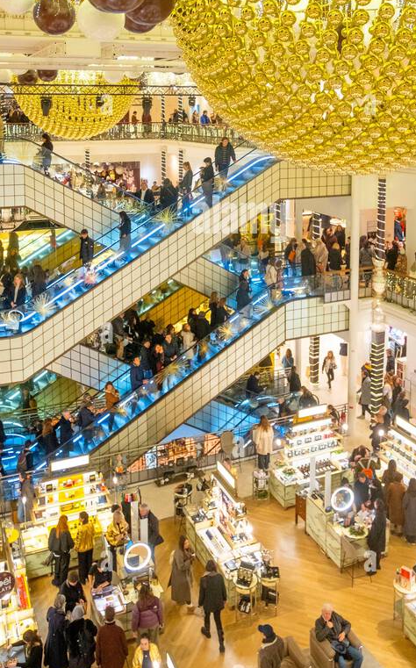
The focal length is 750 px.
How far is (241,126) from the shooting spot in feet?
7.16

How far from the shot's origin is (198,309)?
1953 centimetres

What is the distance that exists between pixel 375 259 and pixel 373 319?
132 cm

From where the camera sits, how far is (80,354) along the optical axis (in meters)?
15.8

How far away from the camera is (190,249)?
14606 millimetres

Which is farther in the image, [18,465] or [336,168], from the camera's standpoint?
[18,465]

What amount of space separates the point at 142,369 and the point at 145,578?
16.5 ft

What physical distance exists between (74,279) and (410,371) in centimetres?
853

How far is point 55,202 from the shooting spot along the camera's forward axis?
1491 centimetres

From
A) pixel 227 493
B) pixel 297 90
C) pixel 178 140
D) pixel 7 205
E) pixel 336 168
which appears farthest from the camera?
pixel 178 140

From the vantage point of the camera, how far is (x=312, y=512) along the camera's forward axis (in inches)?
458

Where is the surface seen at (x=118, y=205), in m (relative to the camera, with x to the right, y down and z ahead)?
(-1.94, -2.81, 16.23)

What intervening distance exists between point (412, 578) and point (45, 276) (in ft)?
27.3

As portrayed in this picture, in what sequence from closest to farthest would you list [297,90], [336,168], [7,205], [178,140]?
1. [297,90]
2. [336,168]
3. [7,205]
4. [178,140]

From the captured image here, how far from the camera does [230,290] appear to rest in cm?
1812

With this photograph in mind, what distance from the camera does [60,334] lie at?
13.5 meters

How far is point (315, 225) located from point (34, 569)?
16399 millimetres

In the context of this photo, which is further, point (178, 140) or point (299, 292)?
point (178, 140)

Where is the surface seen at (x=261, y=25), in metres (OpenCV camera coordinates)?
(0.13, -0.76, 1.77)

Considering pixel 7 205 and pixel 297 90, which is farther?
pixel 7 205

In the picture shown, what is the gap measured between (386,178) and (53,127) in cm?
863

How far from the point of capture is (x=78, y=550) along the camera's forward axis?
34.5 feet

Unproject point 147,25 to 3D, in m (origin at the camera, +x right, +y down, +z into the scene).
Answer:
(-0.20, -1.03, 2.43)
